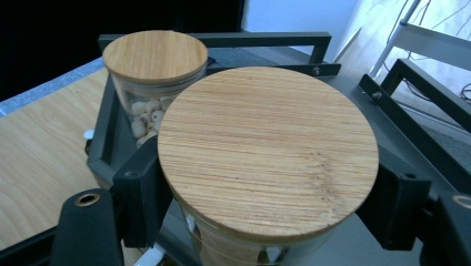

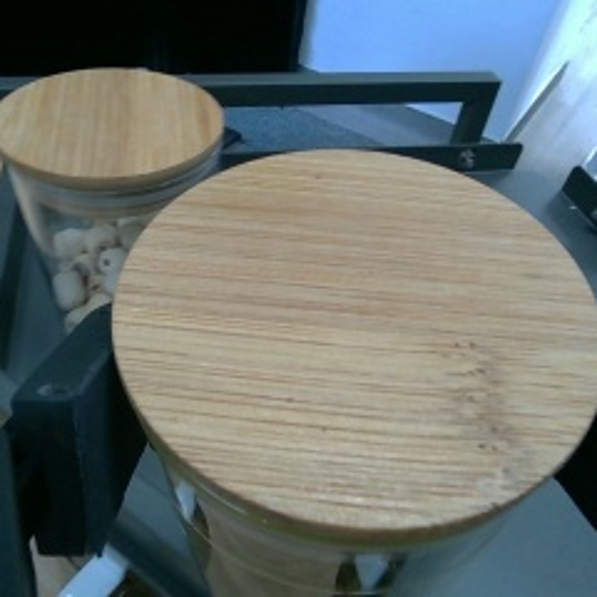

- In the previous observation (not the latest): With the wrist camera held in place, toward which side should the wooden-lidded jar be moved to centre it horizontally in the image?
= right
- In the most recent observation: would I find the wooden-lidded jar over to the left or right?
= left
